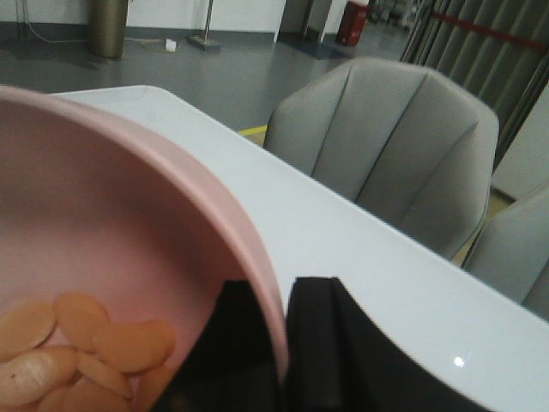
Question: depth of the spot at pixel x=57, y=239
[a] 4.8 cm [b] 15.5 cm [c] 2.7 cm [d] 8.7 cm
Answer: [b] 15.5 cm

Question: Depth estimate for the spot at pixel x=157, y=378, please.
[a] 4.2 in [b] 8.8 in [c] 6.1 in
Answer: [c] 6.1 in

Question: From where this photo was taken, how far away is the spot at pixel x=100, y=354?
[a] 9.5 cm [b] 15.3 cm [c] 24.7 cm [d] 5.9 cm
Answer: [b] 15.3 cm

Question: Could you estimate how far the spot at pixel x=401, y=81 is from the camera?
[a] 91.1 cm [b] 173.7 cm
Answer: [a] 91.1 cm

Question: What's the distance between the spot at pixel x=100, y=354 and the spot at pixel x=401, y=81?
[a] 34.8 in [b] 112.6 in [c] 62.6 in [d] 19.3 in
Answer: [a] 34.8 in

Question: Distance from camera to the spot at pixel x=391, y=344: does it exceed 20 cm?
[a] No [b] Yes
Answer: [a] No

